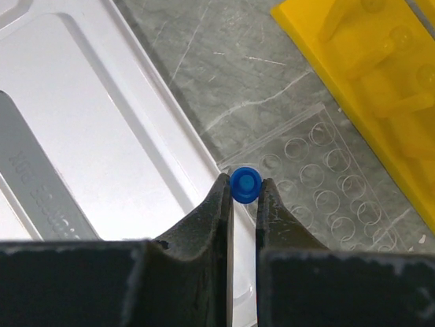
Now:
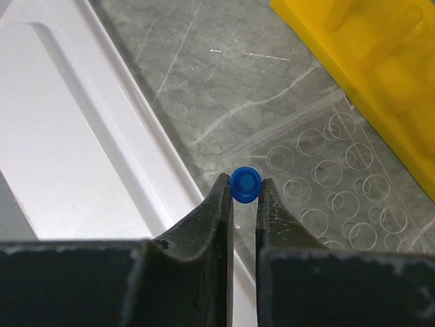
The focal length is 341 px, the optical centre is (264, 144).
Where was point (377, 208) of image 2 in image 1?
[358, 201]
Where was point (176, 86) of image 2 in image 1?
[183, 84]
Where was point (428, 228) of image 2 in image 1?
[399, 220]
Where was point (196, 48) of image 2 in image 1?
[201, 50]
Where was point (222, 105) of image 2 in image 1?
[223, 104]
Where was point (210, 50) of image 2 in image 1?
[214, 52]
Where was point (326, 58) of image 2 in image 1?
[318, 66]
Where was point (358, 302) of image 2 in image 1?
on the gripper
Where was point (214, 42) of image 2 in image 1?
[218, 46]
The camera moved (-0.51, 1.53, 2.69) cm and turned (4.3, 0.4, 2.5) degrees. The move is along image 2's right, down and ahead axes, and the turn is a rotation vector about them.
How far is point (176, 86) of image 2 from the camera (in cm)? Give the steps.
In image 1: (183, 84)
Lens distortion: small
With the camera's turn undone = (183, 84) rotated by (-4.3, -0.4, -2.5) degrees = (179, 114)
Parallax in y = 114 - 86 = 28 px
Pixels from centre = 114 - 144 = -30 px
Depth = (focal length * move down - pixels from centre * move ahead) / parallax = (341 * 1.53 - (-30) * 2.69) / 28 = (521.73 - (-80.7)) / 28 = 602.43 / 28 = 21.5 cm
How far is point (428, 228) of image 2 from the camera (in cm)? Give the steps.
In image 1: (399, 220)
Lens distortion: small
With the camera's turn undone = (399, 220) rotated by (-4.3, -0.4, -2.5) degrees = (403, 241)
Parallax in x = 403 - 428 = -25 px
Pixels from centre = 403 - 264 = 139 px
Depth = (focal length * move right - pixels from centre * move ahead) / parallax = (341 * (-0.51) - 139 * 2.69) / (-25) = (-173.91 - 373.91) / (-25) = -547.82 / (-25) = 21.9 cm
